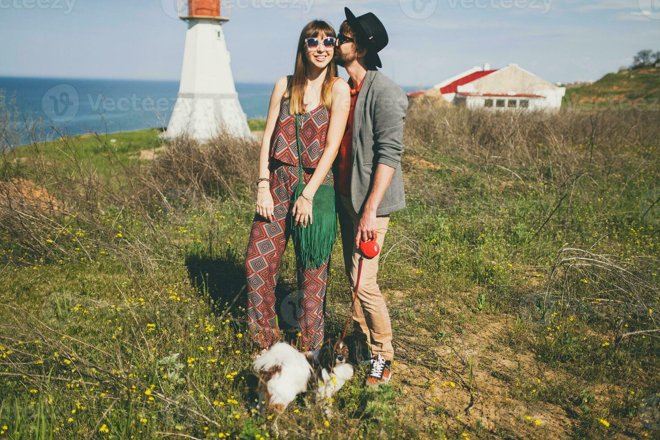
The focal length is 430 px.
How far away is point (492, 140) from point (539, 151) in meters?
1.17

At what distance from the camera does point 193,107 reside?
18750 millimetres

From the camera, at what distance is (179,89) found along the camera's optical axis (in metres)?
20.3

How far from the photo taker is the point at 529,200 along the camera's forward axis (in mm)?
6562

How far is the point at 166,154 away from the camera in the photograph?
25.5 ft

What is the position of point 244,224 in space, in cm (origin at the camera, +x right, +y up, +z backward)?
(-115, -6, -585)

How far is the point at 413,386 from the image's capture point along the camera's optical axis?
9.73ft

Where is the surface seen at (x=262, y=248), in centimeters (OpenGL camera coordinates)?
(-45, -19, -291)

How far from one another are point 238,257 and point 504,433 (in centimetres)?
313

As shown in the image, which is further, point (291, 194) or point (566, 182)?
point (566, 182)

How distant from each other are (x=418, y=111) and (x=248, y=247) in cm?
1089

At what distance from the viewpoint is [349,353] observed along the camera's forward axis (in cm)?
300

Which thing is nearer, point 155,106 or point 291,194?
point 291,194

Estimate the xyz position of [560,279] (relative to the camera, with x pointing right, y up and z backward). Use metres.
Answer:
(2.30, -0.59, -4.31)

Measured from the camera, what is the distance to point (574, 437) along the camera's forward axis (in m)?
2.50

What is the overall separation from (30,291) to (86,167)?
9.98 ft

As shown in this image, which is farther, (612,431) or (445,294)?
(445,294)

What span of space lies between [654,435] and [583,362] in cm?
77

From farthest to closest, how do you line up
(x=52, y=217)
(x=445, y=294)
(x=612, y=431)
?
1. (x=52, y=217)
2. (x=445, y=294)
3. (x=612, y=431)

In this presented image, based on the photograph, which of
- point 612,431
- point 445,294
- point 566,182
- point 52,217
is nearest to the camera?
point 612,431

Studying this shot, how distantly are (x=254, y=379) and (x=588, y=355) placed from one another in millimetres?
2502

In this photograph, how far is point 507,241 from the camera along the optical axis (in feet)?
17.7

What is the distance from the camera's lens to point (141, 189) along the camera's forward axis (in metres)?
6.56
